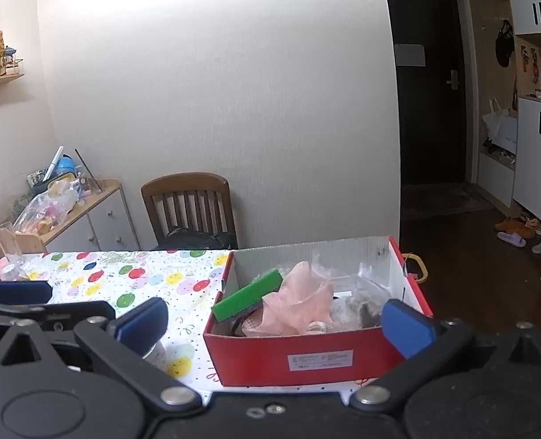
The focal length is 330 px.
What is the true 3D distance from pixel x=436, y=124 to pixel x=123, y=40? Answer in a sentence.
The actual distance between pixel x=436, y=124 and pixel x=123, y=40 is close to 2.64m.
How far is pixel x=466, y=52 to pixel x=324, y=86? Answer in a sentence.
Taking depth into account, pixel x=466, y=52 and pixel x=324, y=86 are 2.15m apart.
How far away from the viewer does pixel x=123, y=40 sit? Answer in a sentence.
The range from the camera to pixel x=123, y=40 is 1.21m.
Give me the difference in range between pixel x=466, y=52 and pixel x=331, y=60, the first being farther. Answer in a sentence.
Behind pixel x=331, y=60, at a greater camera distance, sits pixel x=466, y=52, by 1.14m.
